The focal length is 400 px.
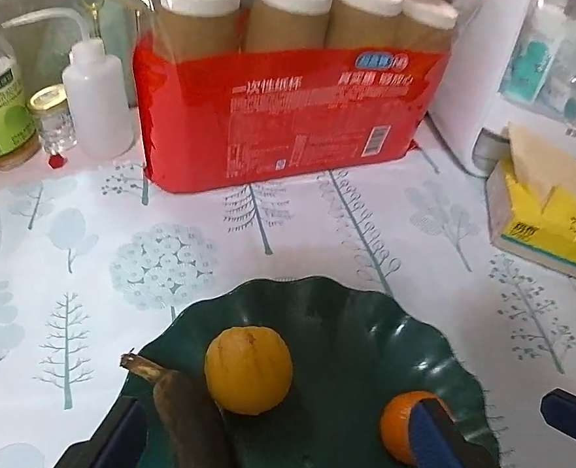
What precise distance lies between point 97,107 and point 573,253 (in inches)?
19.59

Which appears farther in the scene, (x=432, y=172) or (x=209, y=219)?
(x=432, y=172)

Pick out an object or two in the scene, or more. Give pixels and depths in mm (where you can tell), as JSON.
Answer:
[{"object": "worktop", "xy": [13, 261], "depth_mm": 298}, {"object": "clear cover", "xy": [558, 50]}]

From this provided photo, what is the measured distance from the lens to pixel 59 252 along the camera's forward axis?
0.309m

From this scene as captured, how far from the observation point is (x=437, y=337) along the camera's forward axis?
0.259m

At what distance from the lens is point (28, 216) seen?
0.335 m

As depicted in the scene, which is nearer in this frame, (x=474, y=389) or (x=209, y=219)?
(x=474, y=389)

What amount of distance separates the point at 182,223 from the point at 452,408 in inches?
10.25

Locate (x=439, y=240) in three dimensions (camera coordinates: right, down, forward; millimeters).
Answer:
(142, 3, 363)

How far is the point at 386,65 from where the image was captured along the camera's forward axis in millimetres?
316

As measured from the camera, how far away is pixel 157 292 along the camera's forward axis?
0.292 meters

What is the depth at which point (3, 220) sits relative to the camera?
33.0 centimetres

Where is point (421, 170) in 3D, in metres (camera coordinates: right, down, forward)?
(0.150, -0.074, 0.435)

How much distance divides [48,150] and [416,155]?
0.428m

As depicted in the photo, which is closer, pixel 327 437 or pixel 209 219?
pixel 327 437

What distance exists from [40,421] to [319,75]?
0.326 m

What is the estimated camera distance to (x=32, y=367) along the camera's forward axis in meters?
0.237

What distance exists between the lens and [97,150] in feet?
1.278
